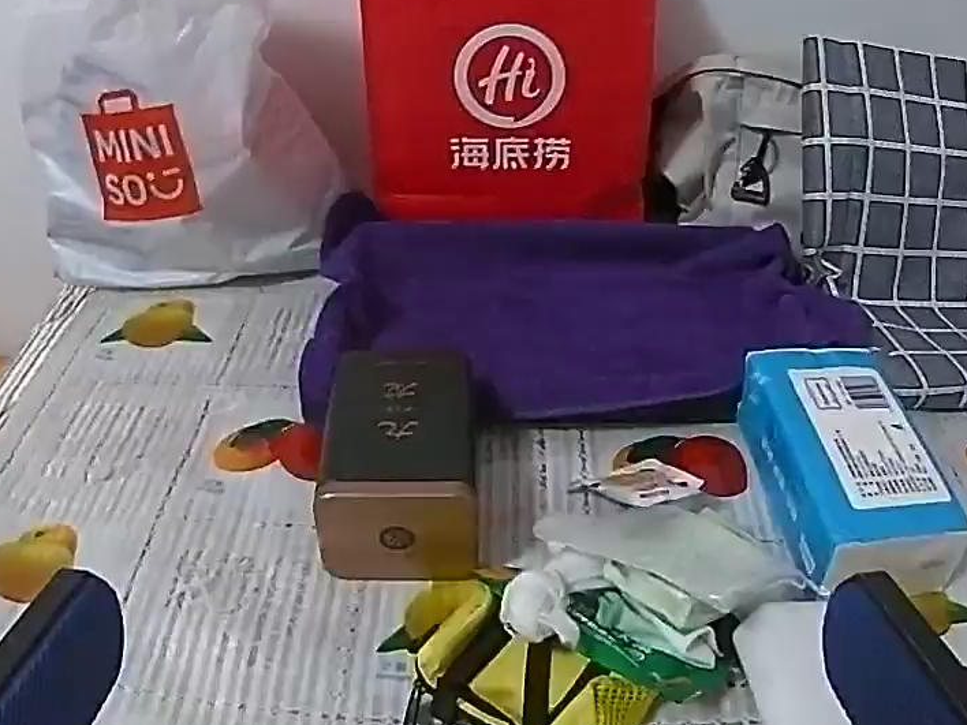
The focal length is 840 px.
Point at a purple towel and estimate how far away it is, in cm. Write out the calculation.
Location: (575, 322)
Opposite edges: (323, 307), (863, 313)
Apparent size = √((863 - 323)² + (313 - 307)²) = 540 px
Physical size ≈ 38.0 cm
Depth = focal length · physical size / apparent size = 840 · 38.0 / 540 = 59.1 cm
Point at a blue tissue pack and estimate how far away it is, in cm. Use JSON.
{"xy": [857, 489], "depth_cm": 40.0}
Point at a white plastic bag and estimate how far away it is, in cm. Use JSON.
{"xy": [182, 156], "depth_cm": 56.9}
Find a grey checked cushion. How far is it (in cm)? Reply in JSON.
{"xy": [925, 156], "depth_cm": 60.8}
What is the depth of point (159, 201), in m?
0.59
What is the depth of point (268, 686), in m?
0.37
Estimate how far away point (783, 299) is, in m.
0.60
